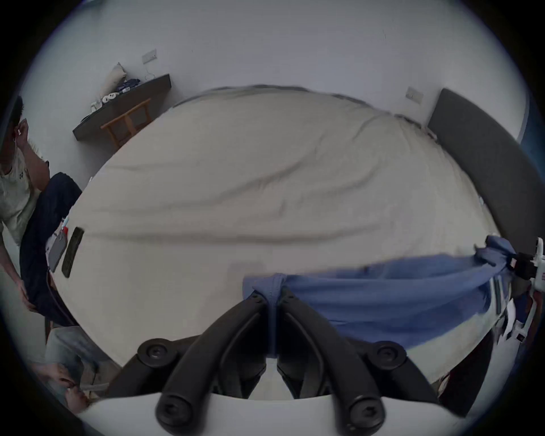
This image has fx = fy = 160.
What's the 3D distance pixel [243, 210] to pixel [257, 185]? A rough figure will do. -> About 7 cm, straight-line.
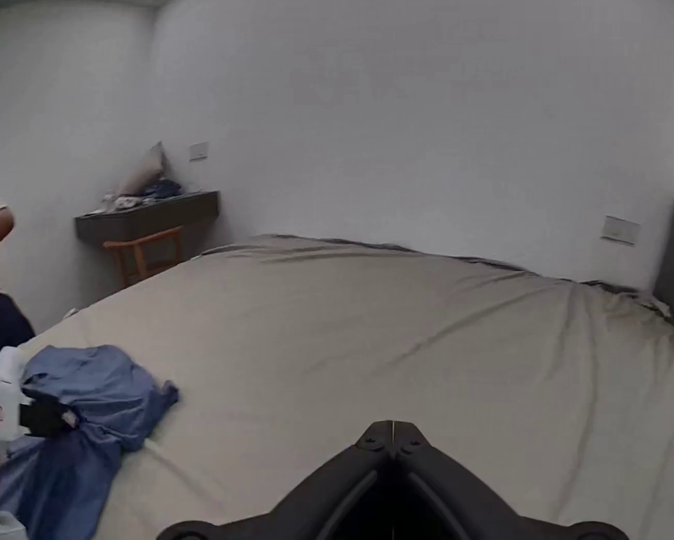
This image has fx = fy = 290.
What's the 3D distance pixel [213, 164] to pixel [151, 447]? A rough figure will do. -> About 161 cm, straight-line.
